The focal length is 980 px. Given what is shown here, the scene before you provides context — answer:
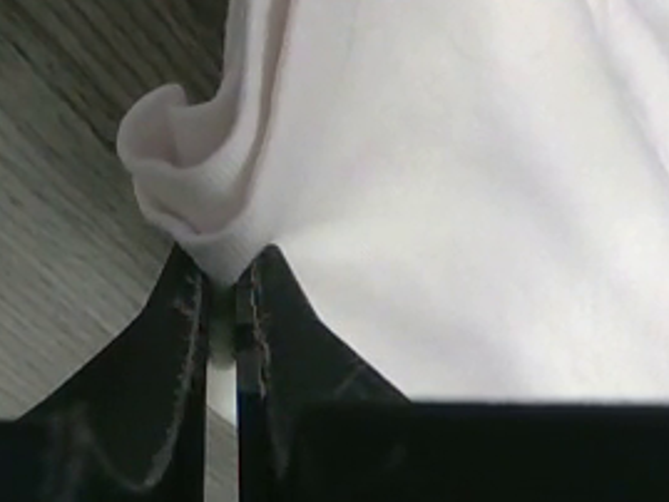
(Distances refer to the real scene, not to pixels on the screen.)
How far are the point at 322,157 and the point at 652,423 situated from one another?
155 millimetres

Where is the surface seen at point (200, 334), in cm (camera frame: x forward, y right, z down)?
(10.9, -1.5, 0.9)

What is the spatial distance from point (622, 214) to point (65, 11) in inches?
6.06

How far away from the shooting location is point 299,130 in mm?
175

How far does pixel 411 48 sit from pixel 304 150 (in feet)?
0.115

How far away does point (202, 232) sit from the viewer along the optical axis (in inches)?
5.76

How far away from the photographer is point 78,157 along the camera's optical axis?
0.182 meters

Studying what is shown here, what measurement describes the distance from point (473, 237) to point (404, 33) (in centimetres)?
5.5

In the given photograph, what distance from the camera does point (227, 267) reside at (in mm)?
146

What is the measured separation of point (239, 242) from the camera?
153 millimetres

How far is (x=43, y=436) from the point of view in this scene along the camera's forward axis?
3.5 centimetres

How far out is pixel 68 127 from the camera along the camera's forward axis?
178 mm

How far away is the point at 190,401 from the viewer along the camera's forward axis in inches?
3.51

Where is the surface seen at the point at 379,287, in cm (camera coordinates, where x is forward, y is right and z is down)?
(21.5, 0.9, 0.7)

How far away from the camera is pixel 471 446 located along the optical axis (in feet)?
0.115

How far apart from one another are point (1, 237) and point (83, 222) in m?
0.016

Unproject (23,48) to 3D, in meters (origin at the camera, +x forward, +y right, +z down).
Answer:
(0.167, -0.055, -0.036)

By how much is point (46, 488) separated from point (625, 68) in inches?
9.07
